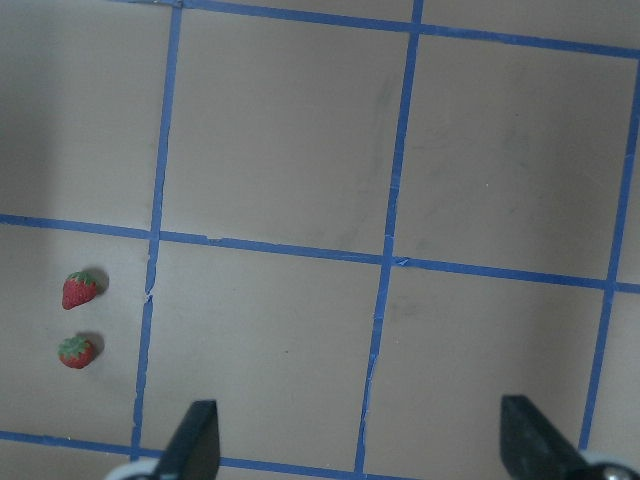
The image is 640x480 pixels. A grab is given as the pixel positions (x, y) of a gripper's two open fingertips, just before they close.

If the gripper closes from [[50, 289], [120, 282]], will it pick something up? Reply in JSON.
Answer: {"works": true}

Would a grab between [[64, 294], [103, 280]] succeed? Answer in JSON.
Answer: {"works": true}

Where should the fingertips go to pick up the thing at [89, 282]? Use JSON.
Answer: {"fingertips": [[74, 264], [92, 311]]}

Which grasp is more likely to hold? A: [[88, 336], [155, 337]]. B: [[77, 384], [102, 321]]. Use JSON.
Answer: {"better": "B", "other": "finger_hits_object"}

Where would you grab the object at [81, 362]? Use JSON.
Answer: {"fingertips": [[67, 328], [95, 371]]}

